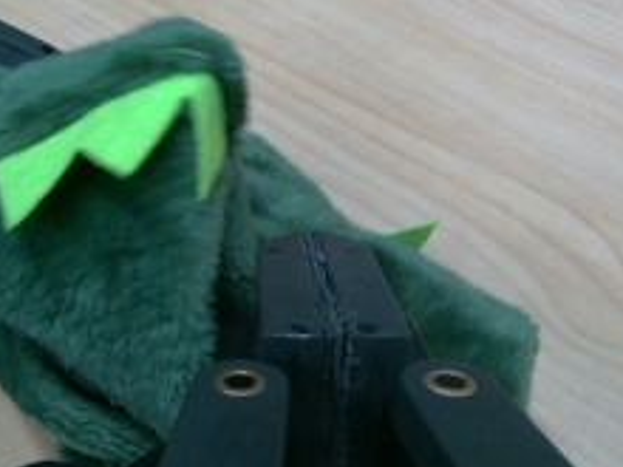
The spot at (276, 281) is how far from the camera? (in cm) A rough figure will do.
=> 9
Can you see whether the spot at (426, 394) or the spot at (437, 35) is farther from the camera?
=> spot at (437, 35)
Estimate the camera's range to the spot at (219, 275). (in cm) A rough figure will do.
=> 10
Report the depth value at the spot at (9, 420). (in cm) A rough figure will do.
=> 19
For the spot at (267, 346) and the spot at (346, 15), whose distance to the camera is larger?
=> spot at (346, 15)
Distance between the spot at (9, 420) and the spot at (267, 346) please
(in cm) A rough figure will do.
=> 16
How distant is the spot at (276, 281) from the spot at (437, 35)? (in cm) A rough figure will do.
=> 22
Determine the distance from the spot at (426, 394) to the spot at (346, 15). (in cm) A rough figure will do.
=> 26
